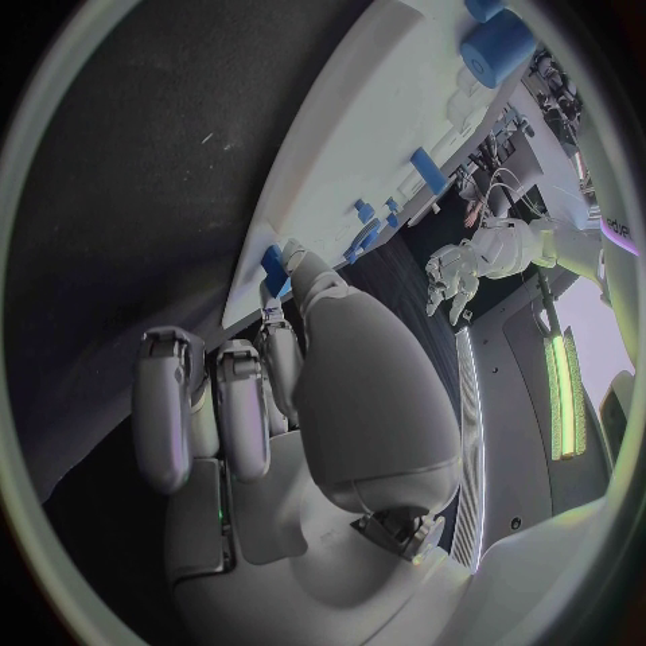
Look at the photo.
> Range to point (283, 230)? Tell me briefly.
Its depth is about 91 mm.
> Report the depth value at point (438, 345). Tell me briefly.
Maybe 1644 mm.
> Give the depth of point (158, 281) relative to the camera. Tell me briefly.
It's roughly 70 mm from the lens.
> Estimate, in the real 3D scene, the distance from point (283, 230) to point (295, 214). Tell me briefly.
About 10 mm apart.
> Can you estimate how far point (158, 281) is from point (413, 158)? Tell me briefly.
It comes to 198 mm.
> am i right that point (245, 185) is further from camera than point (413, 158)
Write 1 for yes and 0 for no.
0
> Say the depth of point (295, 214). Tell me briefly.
I'd estimate 86 mm.
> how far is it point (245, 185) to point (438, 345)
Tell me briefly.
My estimate is 2044 mm.
